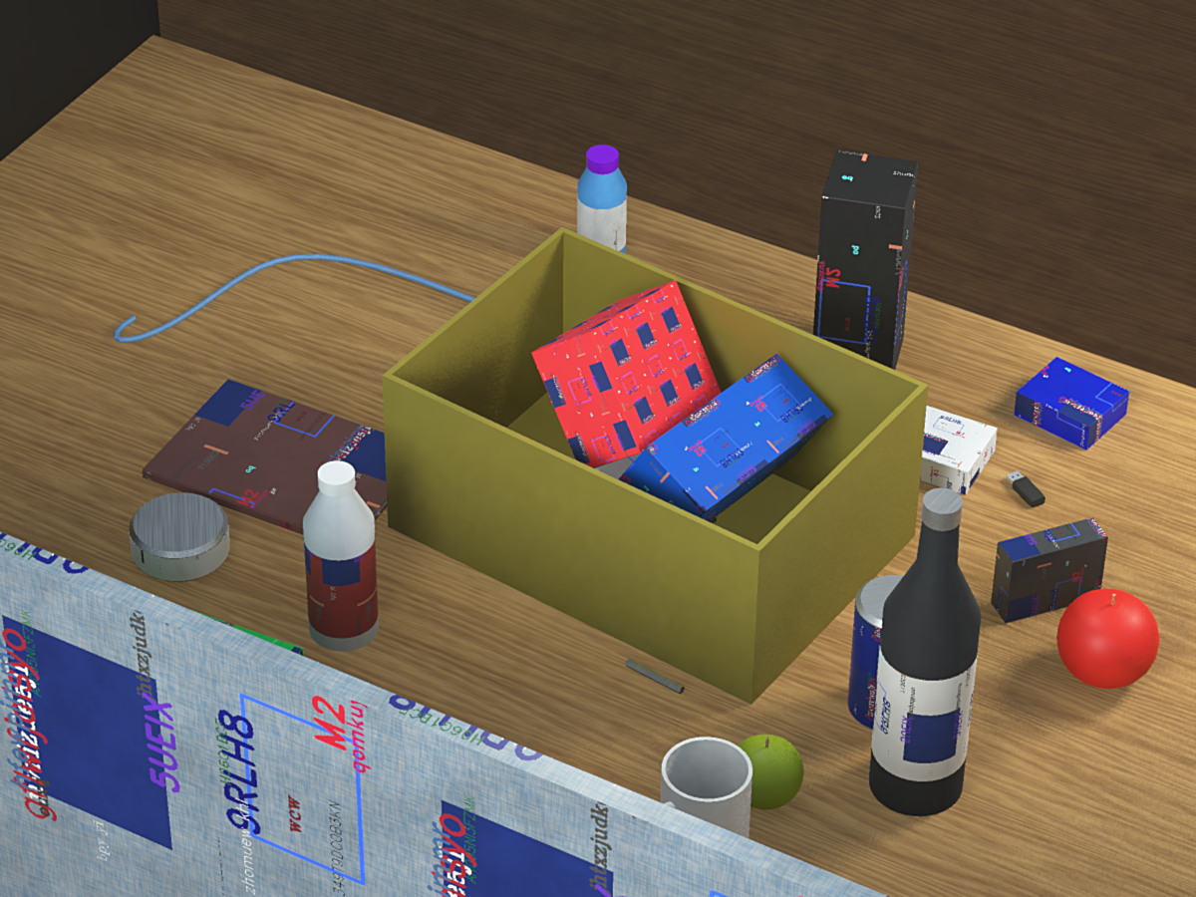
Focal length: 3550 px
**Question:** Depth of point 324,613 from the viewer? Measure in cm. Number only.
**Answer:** 295

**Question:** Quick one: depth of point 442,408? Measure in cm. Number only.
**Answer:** 297

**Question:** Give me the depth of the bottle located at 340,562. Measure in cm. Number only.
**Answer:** 291

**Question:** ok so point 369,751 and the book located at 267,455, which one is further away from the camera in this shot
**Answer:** book located at 267,455

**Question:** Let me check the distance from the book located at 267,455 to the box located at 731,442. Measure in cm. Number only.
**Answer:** 45

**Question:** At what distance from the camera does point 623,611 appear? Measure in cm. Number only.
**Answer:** 297

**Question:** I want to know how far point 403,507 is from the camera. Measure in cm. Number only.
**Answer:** 307

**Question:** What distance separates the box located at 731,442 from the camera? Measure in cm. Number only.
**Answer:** 297

